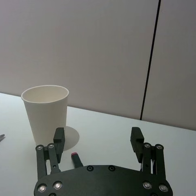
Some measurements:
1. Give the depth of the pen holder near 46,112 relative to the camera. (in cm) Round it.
Around 27cm.
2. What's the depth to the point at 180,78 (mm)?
Maybe 380mm.
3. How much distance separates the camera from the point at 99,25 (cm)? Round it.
Close to 39cm.
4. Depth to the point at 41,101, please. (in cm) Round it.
34cm from the camera.
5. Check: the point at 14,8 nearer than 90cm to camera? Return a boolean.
True
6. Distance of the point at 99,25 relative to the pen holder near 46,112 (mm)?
Straight line: 250mm.
